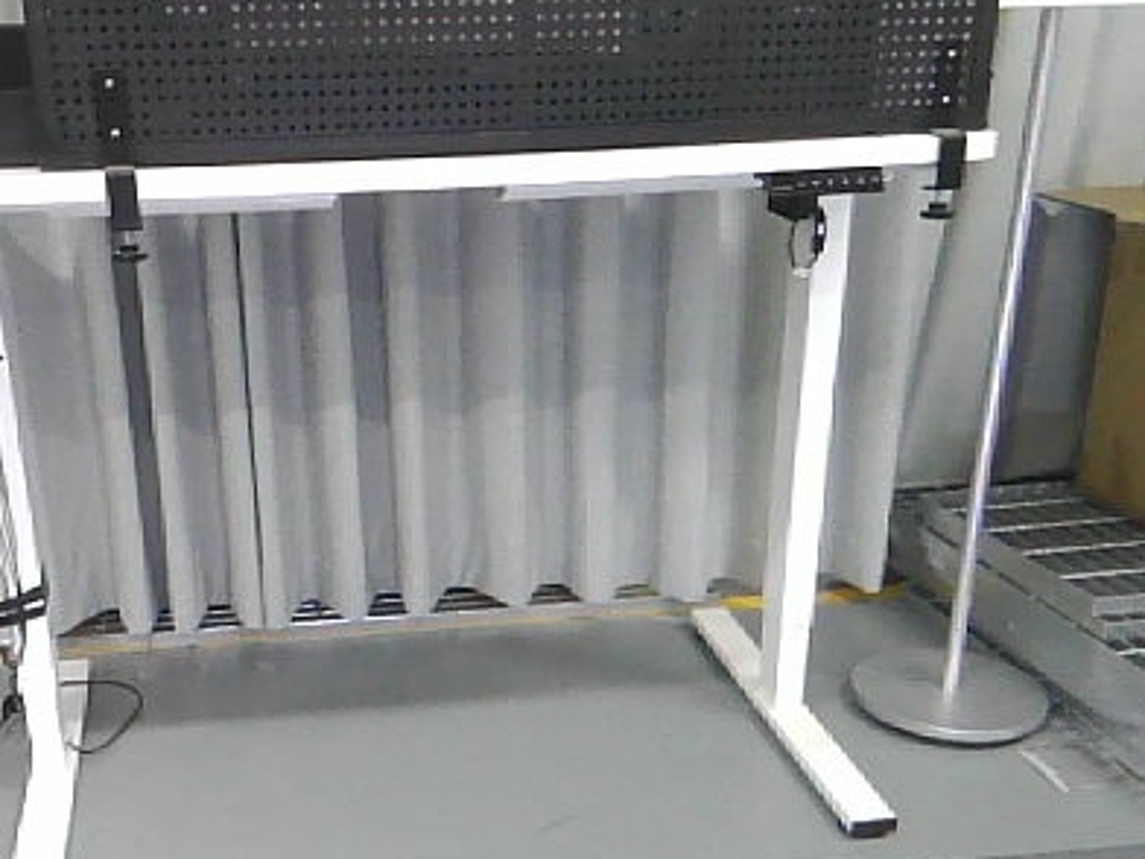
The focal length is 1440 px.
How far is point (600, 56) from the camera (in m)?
1.45
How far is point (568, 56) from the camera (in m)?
1.45
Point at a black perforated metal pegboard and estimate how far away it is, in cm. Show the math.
Pixel: (205, 74)
Edges: (36, 74), (988, 74)
Size in pixels = 988 - 36 = 952 px
Physical size ≈ 96.8 cm
Distance from the camera = focal length · physical size / size in pixels = 1440 · 96.8 / 952 = 146.4 cm
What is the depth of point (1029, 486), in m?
2.42
